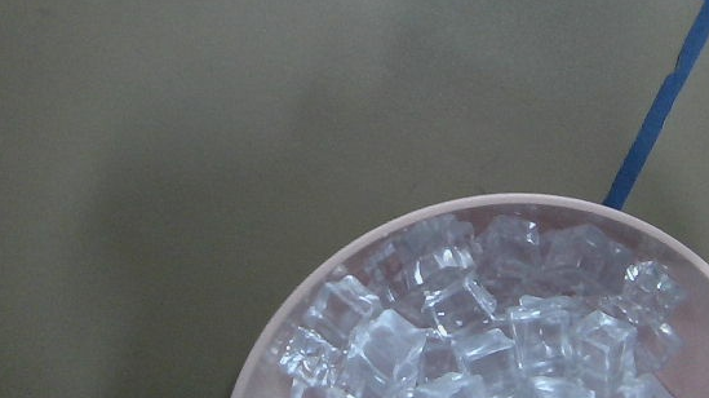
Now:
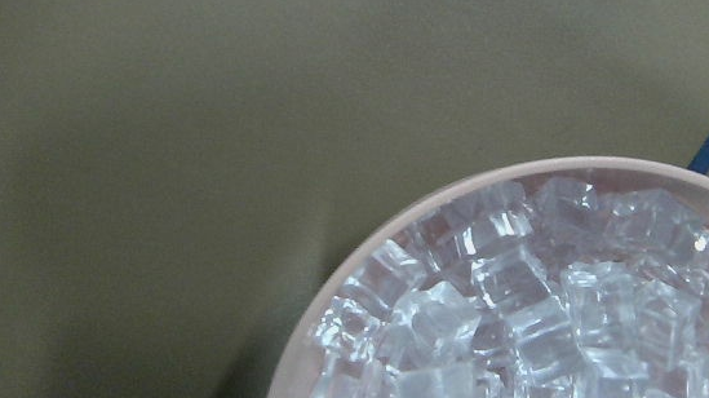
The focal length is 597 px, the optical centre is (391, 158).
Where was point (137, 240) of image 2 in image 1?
[124, 296]
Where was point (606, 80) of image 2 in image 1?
[527, 113]
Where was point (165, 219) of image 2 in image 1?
[147, 274]
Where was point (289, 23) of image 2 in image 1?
[241, 92]
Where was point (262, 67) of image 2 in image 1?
[221, 132]
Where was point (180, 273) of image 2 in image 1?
[163, 322]
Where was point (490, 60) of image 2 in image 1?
[420, 105]
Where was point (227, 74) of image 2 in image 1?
[191, 141]
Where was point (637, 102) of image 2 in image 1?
[558, 129]
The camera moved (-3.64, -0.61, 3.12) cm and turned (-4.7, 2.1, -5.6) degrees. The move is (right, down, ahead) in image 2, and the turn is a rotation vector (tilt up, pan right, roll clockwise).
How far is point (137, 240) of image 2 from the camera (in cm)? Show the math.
Same point in image 1: (124, 296)
Lens distortion: small
With the camera's turn undone = (124, 296) rotated by (4.7, -2.1, 5.6) degrees = (91, 220)
Shift in x = 91 - 137 = -46 px
Pixels from centre = 91 - 391 = -300 px
Depth = (focal length * move right - pixels from centre * move ahead) / shift = (597 * (-3.64) - (-300) * 3.12) / (-46) = (-2173.08 - (-936)) / (-46) = -1237.08 / (-46) = 26.9 cm
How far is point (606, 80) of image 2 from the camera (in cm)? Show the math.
Same point in image 1: (527, 113)
Lens distortion: small
With the camera's turn undone = (527, 113) rotated by (4.7, -2.1, 5.6) degrees = (511, 76)
Shift in x = 511 - 606 = -95 px
Pixels from centre = 511 - 391 = 120 px
Depth = (focal length * move right - pixels from centre * move ahead) / shift = (597 * (-3.64) - 120 * 3.12) / (-95) = (-2173.08 - 374.4) / (-95) = -2547.48 / (-95) = 26.8 cm
